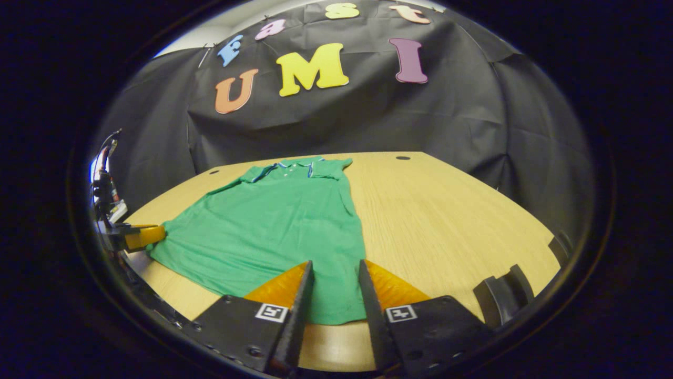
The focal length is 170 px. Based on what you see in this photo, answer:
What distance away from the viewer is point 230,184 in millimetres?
443

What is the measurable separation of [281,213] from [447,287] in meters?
0.287

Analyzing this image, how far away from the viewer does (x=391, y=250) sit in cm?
18.8

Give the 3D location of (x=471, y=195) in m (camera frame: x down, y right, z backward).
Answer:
(0.003, 0.293, -0.282)

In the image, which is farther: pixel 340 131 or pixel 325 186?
pixel 340 131

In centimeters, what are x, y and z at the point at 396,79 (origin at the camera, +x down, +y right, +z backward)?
(-56.7, 25.2, -52.9)

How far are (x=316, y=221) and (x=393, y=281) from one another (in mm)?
179

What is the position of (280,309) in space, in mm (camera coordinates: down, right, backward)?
(71, -31, -66)

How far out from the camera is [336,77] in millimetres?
578

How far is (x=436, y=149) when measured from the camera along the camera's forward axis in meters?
0.649

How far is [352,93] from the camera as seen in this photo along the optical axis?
0.612m

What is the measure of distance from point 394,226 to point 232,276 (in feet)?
0.771

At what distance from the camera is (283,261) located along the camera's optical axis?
0.601ft

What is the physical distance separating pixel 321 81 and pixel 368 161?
493mm

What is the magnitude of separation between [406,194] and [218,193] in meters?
0.499

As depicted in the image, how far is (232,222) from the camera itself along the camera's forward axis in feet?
0.869

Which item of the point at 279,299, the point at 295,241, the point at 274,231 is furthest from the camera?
the point at 274,231

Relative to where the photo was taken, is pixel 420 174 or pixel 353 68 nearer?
pixel 420 174

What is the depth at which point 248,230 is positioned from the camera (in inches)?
9.58

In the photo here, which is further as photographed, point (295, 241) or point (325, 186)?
point (325, 186)

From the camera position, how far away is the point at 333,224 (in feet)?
0.828

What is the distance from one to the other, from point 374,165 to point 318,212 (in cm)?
31.4

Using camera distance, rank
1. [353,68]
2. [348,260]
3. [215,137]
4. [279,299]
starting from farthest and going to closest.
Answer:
1. [215,137]
2. [353,68]
3. [348,260]
4. [279,299]
